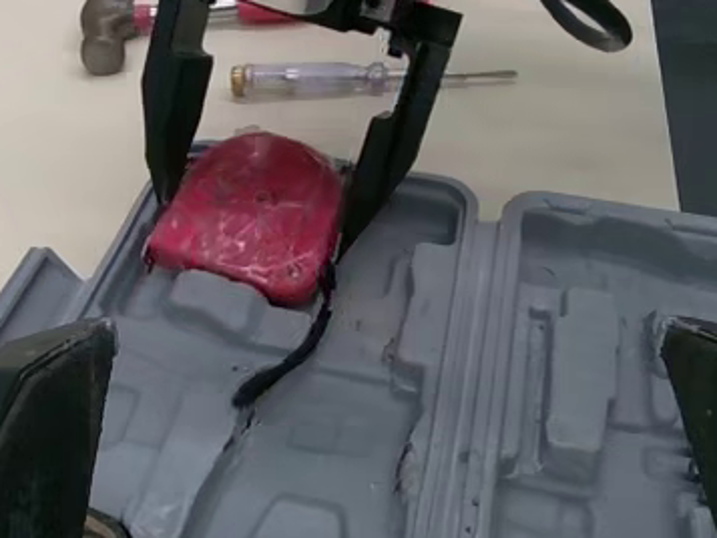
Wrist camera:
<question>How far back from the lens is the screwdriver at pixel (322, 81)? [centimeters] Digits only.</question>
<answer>35.4</answer>
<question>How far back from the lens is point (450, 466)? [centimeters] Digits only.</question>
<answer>21.1</answer>
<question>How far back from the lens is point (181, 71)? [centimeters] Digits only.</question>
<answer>24.2</answer>
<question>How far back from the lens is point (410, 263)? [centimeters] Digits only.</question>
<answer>26.8</answer>
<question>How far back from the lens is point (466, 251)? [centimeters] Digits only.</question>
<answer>26.4</answer>
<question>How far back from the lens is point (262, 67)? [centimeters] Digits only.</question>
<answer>35.3</answer>
